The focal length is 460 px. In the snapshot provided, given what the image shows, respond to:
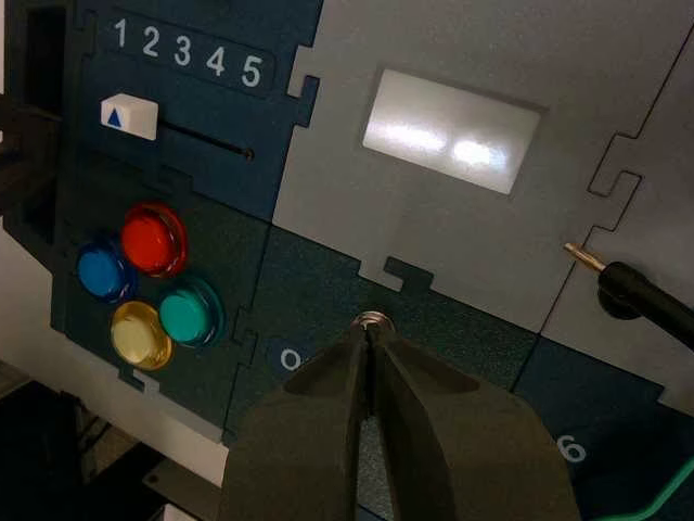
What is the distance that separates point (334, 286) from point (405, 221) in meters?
0.036

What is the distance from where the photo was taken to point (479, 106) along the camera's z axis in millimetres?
138

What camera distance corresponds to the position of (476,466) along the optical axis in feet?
0.230

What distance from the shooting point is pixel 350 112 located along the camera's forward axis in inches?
5.97

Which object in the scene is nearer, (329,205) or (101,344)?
(329,205)

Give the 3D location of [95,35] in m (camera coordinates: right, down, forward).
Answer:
(-0.100, -0.089, 0.179)

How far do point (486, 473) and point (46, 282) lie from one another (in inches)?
15.07

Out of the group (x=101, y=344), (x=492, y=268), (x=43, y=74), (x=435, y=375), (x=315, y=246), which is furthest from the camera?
(x=101, y=344)

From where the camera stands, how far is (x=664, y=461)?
0.139 metres

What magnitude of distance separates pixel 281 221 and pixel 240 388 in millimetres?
77

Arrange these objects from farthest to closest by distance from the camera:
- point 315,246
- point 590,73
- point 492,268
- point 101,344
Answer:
1. point 101,344
2. point 315,246
3. point 492,268
4. point 590,73

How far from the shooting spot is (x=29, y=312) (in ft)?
1.215

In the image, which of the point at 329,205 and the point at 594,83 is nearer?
the point at 594,83

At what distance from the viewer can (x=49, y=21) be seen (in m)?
0.186

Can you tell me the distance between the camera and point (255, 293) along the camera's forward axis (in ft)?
0.600

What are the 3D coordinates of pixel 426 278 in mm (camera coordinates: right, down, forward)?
(27, 6, 156)

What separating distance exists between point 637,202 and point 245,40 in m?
0.133

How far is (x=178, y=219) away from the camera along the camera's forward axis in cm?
18.6

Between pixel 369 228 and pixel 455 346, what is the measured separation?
5.0 centimetres

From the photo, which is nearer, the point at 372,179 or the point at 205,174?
the point at 372,179

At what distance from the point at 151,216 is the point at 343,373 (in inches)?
4.83

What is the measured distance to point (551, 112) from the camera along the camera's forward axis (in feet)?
0.430

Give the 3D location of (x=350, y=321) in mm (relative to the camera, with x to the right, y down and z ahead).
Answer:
(1, 23, 170)
